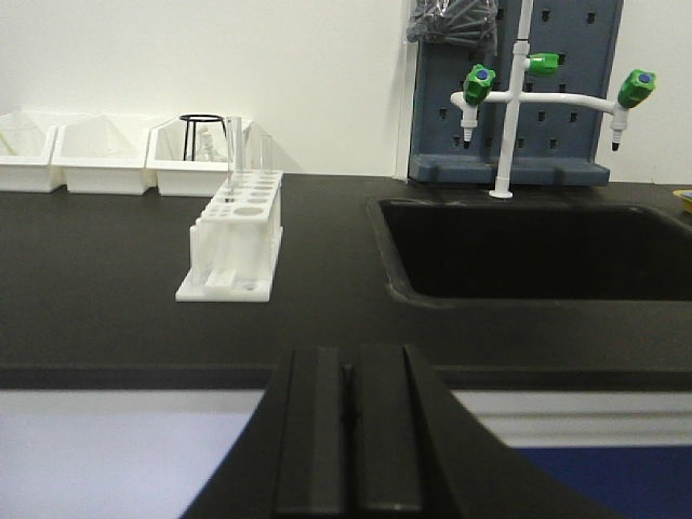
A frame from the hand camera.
Input: Where along the depth axis is the point at column 664, row 291, counting from the camera? [m]
Output: 0.89 meters
Input: Which lies at the greater depth: the point at column 608, row 200 or the point at column 616, row 430?
Output: the point at column 608, row 200
Input: Give the depth of the point at column 646, row 95 relative to the camera. [m]
Output: 0.80 meters
Input: Check if the point at column 624, row 313 is closer to camera than the point at column 427, row 368. True or false?
Output: false
Input: The point at column 427, row 252 and the point at column 616, row 430: distance? [m]
Output: 0.52 meters
Input: In three-dimensional space, how far apart are the point at column 624, row 313 and the point at column 646, row 95? [m]
Output: 0.39 meters
Input: i need the depth for the point at column 427, row 252
[m]
Output: 1.01 meters
